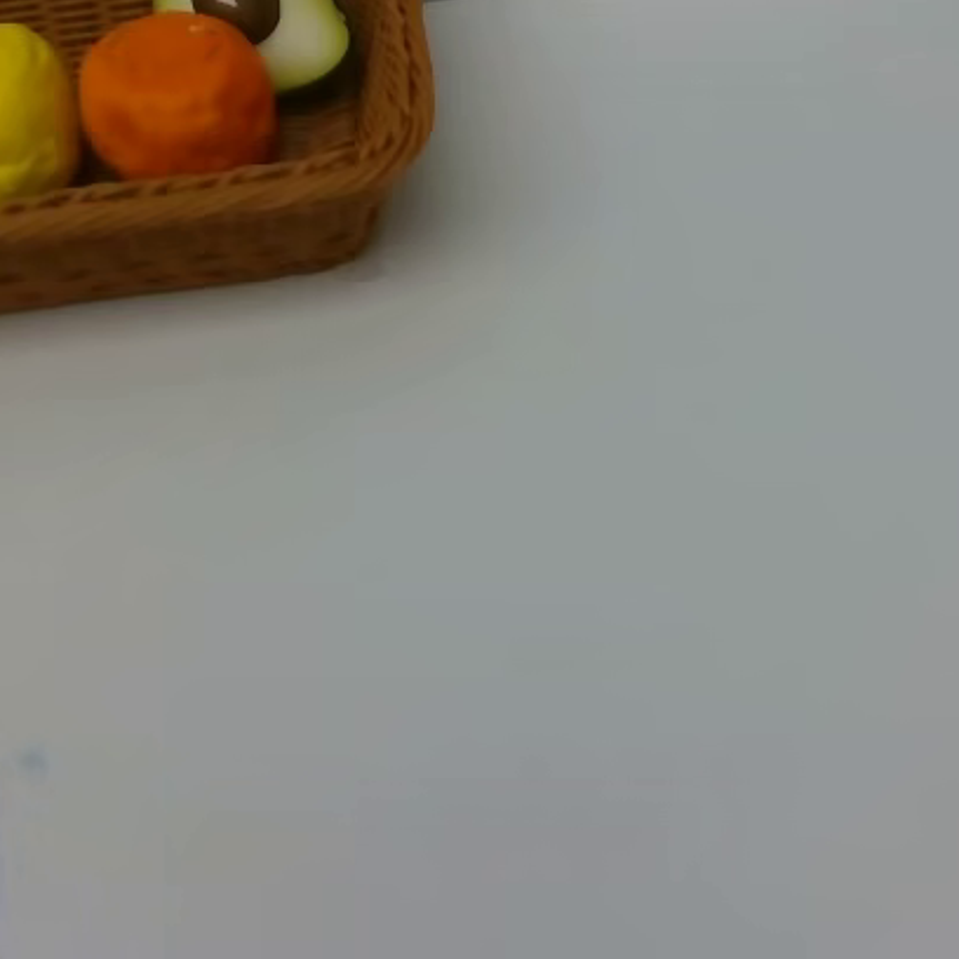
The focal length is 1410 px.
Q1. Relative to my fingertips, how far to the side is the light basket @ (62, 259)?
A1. 16.2 cm to the left.

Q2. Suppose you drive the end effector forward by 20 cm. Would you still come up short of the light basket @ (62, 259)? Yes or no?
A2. Yes.

